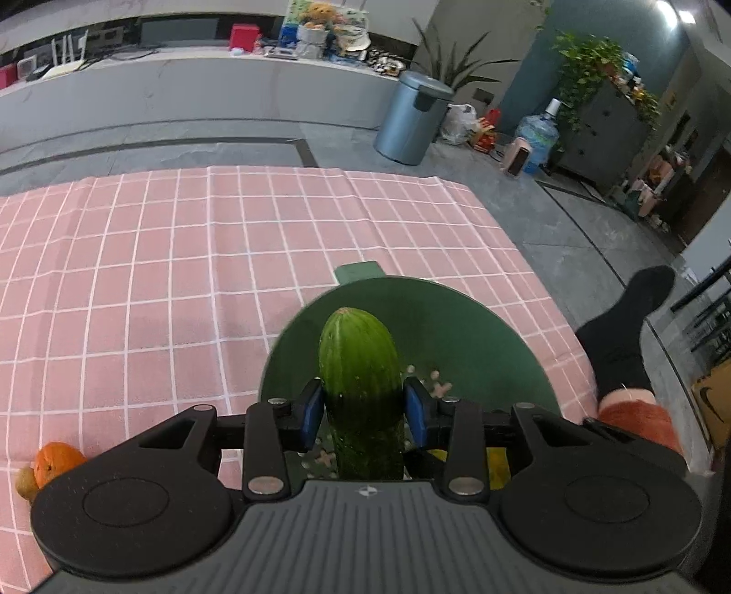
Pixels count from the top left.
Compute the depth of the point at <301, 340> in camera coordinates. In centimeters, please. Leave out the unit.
18.8
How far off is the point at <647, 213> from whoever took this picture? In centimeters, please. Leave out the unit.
276.2
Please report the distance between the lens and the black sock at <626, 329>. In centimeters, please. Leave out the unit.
34.0
